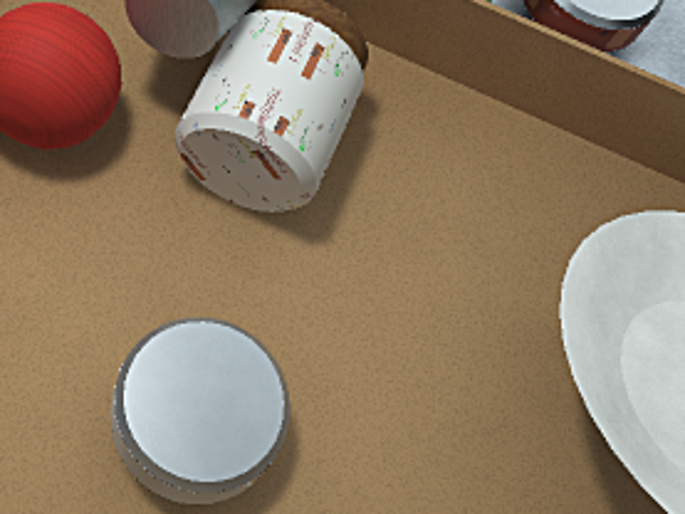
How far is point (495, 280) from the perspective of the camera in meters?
0.630

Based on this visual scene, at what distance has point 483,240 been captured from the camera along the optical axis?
639mm

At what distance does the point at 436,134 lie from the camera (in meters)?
0.661

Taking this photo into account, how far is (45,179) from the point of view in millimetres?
582

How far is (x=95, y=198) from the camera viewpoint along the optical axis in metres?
0.585

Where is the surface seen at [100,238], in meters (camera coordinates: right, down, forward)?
(-0.131, -0.009, 0.577)

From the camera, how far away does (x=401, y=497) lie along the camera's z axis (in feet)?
1.854

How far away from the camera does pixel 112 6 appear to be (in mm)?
639

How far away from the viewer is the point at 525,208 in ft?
2.149
